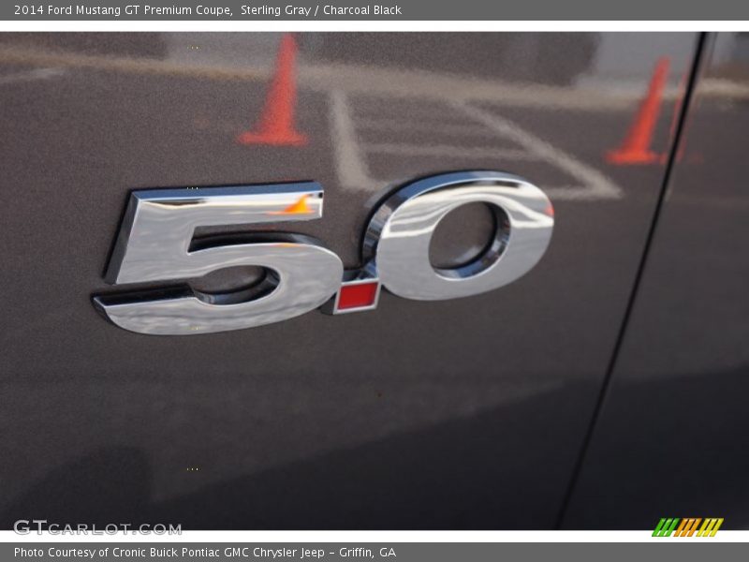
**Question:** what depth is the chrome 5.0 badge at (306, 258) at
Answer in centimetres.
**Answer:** Around 36.3 cm.

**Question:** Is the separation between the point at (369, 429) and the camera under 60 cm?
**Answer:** yes

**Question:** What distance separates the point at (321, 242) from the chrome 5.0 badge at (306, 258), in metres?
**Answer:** Best guess: 0.007 m.

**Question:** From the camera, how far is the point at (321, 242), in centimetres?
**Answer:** Around 36.6 cm.

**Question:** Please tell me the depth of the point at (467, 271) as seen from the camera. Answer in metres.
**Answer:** Roughly 0.392 m from the viewpoint.

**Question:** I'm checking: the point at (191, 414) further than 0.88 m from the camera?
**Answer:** no

